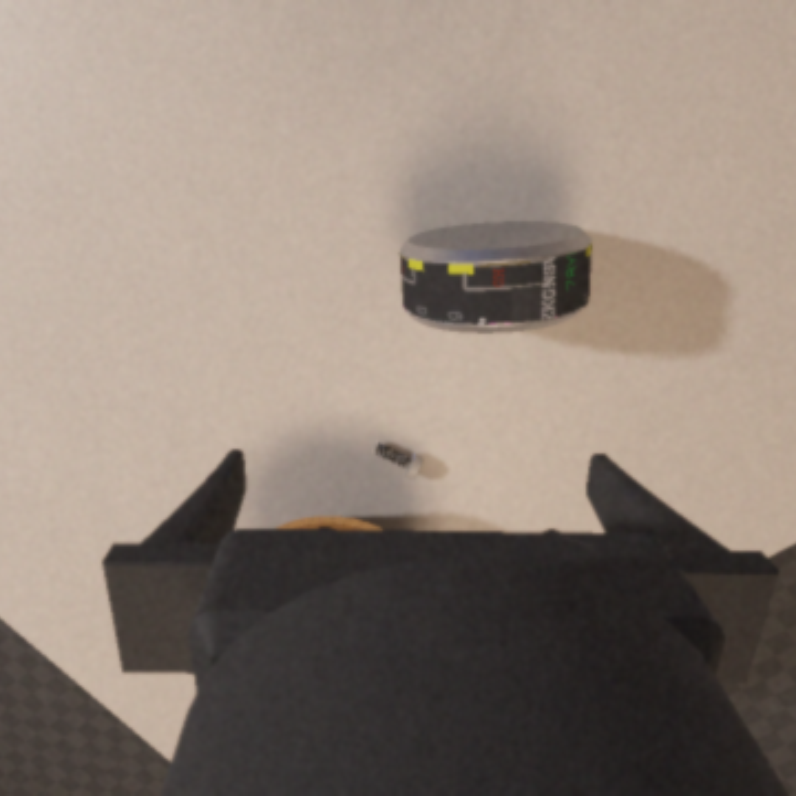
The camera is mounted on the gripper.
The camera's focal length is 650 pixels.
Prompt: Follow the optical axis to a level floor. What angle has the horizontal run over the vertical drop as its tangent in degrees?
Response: 22

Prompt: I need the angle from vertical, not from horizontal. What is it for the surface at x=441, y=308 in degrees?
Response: 54

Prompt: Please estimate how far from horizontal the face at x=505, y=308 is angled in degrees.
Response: 1

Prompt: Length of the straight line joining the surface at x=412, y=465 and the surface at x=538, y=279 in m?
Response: 0.149

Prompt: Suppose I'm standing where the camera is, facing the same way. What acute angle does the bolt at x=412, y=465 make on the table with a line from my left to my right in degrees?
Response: 28

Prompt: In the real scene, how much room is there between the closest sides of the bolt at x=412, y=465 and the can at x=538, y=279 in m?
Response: 0.091

